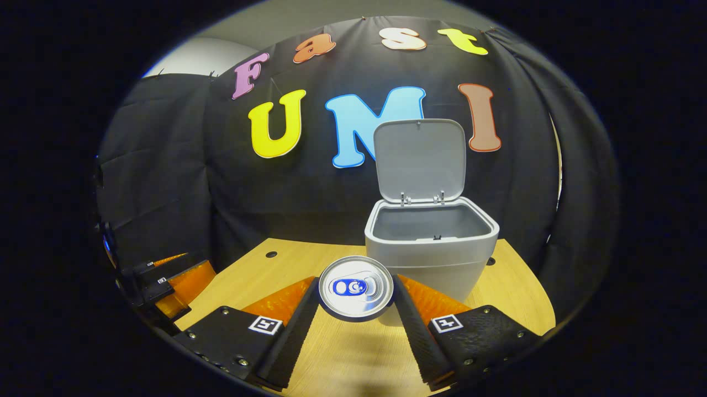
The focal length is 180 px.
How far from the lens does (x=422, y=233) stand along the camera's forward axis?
408 millimetres

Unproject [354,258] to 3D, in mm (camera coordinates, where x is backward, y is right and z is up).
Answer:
(-135, -1, -50)

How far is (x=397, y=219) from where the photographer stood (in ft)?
1.325

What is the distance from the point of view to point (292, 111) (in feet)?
1.769

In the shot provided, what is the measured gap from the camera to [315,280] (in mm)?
129

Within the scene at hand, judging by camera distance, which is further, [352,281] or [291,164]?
[291,164]

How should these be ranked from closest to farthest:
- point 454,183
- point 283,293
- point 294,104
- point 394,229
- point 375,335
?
1. point 283,293
2. point 375,335
3. point 454,183
4. point 394,229
5. point 294,104

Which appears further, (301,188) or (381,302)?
(301,188)

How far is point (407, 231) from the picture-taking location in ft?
1.359

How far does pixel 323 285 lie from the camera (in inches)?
4.71

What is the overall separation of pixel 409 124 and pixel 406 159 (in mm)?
83

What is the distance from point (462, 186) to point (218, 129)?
3.602 feet

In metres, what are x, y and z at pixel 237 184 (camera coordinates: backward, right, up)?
(-0.712, -0.578, 0.111)

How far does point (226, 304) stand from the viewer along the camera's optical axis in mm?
312

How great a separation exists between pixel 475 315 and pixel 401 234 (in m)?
0.368

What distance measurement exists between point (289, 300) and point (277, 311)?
1.7cm

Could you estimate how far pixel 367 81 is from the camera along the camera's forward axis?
18.25 inches
